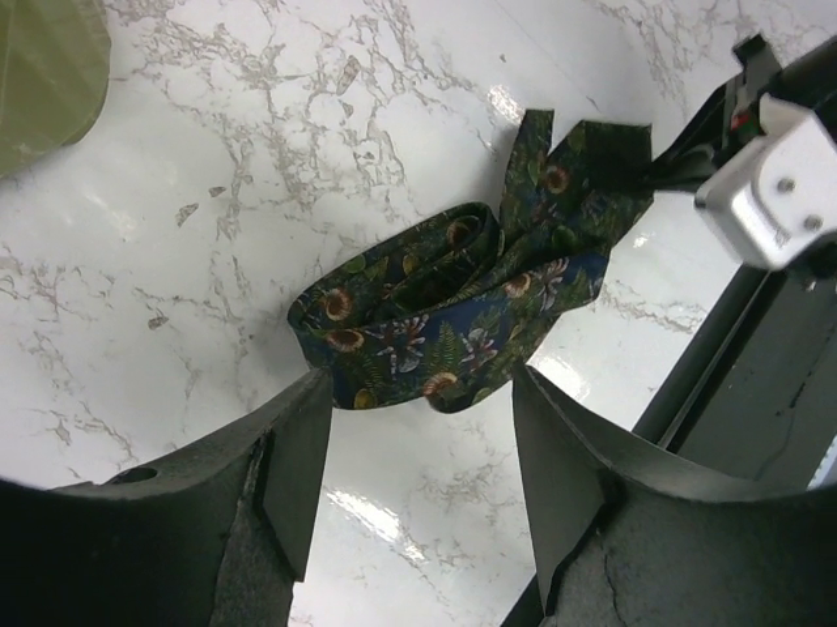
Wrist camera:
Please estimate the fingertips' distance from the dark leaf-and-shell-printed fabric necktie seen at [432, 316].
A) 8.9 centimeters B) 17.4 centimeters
A
